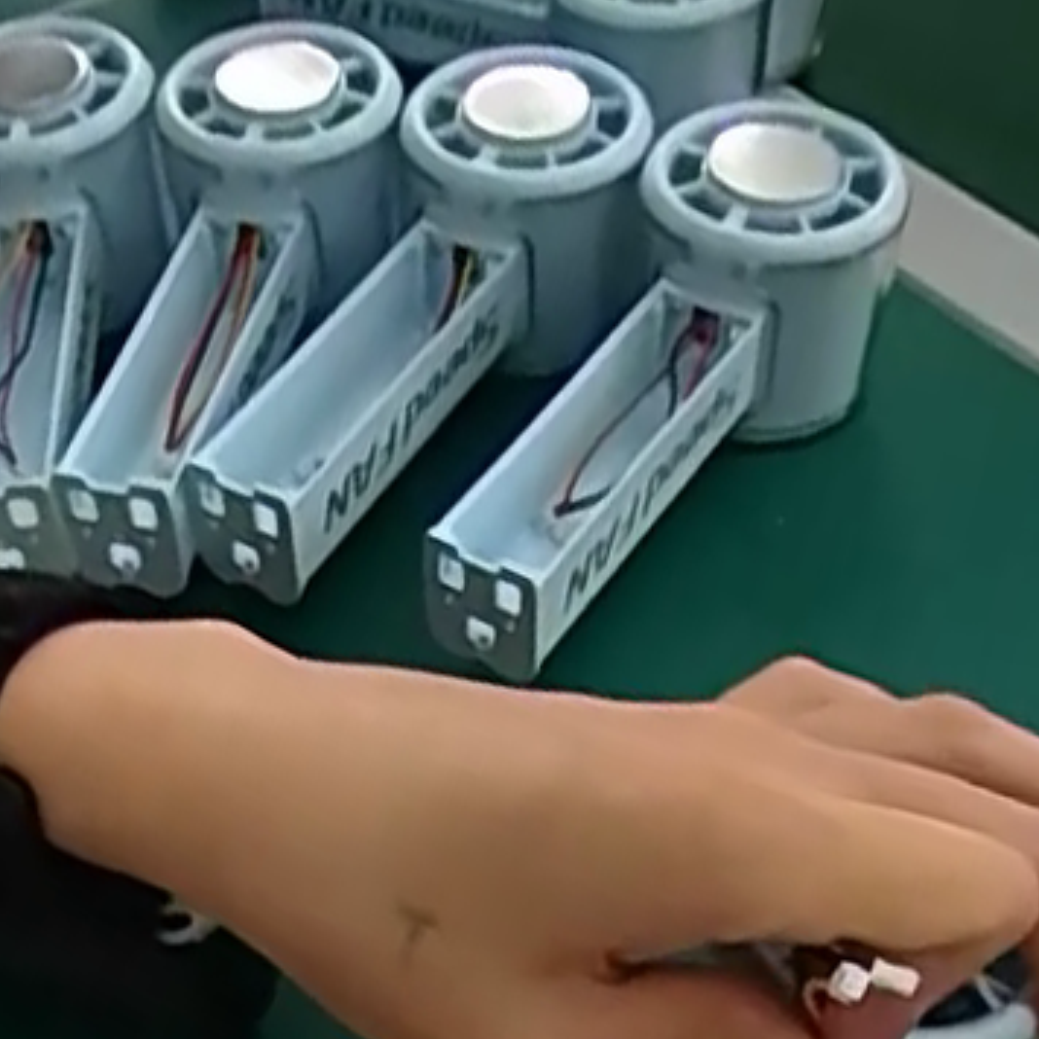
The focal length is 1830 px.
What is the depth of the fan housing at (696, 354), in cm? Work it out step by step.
Edges: (840, 112), (505, 682)
Actual size ≈ 14.0 cm
Size in the image = √((840 − 505)² + (682 − 112)²) = 661 px
Distance = focal length × actual size ÷ size in the image = 1830 × 14.0 ÷ 661 = 38.8 cm
